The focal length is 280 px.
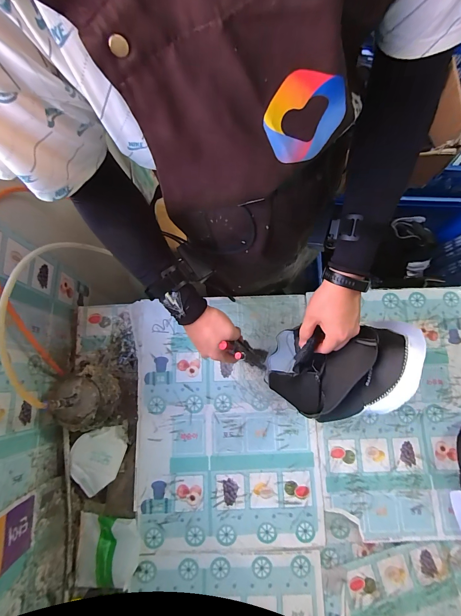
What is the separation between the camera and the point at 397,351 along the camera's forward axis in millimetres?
446

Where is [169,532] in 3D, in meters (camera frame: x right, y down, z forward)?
(-0.127, 0.465, 0.591)

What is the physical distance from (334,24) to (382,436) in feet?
2.30

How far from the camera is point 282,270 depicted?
0.60m

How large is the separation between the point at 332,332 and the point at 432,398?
407 millimetres

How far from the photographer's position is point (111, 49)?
192 millimetres

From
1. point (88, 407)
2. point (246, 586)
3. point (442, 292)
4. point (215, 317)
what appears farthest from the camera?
point (442, 292)

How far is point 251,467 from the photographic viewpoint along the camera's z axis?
2.023 feet

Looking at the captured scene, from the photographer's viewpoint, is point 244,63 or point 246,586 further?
point 246,586

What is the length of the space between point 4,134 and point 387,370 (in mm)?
538

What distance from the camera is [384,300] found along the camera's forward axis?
0.69 meters

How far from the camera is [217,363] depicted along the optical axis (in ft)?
2.17

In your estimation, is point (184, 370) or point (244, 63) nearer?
point (244, 63)

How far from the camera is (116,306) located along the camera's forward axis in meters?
0.69

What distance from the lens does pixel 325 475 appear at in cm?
61.4

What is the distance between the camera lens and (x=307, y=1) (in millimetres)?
184

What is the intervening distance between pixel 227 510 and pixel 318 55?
72.7 centimetres

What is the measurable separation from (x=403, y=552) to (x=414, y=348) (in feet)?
1.60

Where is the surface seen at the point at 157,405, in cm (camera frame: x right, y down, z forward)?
(-16.4, 21.8, 63.8)

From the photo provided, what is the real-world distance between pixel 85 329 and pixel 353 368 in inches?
22.84

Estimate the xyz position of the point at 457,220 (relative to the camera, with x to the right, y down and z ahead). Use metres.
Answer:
(1.038, -0.402, 1.302)

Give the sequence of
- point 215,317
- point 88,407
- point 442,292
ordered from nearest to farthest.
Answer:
point 215,317
point 88,407
point 442,292
